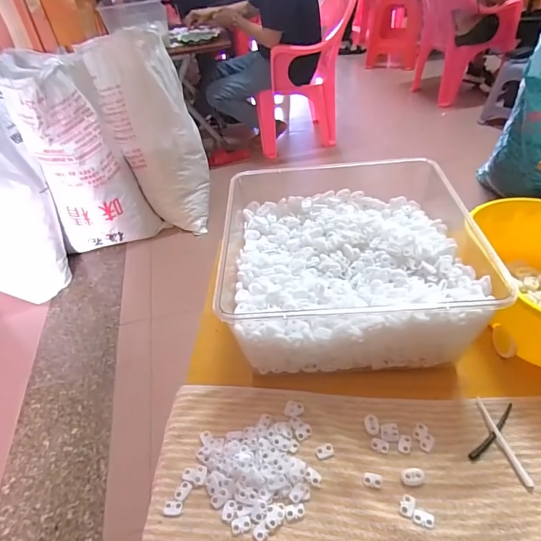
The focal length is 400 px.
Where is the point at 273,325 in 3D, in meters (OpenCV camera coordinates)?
(0.004, 0.062, 0.451)

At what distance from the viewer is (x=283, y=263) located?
1.759 feet

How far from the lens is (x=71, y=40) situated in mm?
1751

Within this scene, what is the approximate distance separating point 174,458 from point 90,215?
122.0 cm

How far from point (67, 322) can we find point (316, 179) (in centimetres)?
108.5

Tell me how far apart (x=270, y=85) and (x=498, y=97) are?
3.854 ft

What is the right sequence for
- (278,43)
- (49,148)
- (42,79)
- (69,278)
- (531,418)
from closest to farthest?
(531,418) < (42,79) < (49,148) < (69,278) < (278,43)

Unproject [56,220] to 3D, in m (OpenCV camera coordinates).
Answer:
(-0.774, -0.179, 1.459)

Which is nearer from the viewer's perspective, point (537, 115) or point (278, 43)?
point (537, 115)

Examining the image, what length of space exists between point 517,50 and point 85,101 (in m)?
2.242

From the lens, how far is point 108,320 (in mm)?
1335

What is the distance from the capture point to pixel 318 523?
15.05 inches

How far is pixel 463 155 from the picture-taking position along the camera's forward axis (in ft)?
5.915

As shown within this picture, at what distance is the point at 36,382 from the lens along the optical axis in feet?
3.735

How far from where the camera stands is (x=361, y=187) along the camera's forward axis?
1629mm

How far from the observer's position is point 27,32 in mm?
1595

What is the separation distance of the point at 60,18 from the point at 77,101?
0.705 metres

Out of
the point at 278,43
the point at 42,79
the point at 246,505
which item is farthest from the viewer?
the point at 278,43

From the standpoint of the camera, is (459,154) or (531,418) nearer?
(531,418)

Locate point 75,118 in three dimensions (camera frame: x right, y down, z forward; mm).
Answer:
(-638, -498, 1319)

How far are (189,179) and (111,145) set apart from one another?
0.312m

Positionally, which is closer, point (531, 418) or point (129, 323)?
point (531, 418)

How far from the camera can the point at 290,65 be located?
1.854 metres
